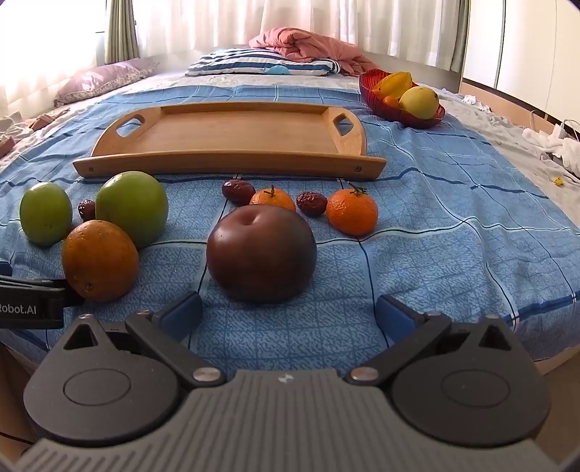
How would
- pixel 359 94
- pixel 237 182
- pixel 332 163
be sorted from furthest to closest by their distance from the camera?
pixel 359 94, pixel 332 163, pixel 237 182

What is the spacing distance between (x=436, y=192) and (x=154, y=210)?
27.8 centimetres

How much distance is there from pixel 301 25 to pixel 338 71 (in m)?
0.59

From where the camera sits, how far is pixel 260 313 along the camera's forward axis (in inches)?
5.83

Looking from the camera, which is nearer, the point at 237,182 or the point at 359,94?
the point at 237,182

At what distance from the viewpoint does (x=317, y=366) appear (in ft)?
0.41

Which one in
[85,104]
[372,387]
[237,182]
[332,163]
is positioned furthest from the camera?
[85,104]

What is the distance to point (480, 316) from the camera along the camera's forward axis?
0.13 meters

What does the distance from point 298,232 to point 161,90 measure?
0.75 metres

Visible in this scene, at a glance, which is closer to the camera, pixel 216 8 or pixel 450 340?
pixel 450 340

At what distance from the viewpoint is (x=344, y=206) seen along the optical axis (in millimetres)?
199

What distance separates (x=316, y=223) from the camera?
0.709ft

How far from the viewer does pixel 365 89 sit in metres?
0.53

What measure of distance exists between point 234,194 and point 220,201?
0.052 ft

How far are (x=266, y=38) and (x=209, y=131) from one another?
108.0 cm

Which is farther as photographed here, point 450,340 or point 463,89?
point 463,89

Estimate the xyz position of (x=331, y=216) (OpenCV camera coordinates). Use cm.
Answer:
(3.5, -1.1, 20.6)

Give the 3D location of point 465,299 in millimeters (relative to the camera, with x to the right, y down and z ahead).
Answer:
(116, 44, 144)

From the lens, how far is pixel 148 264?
0.17 meters

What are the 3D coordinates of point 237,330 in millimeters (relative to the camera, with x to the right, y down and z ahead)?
(-27, 54, 139)

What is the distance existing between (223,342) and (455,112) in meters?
0.98

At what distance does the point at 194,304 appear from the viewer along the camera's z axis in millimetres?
126

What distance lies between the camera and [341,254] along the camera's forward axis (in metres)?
0.18
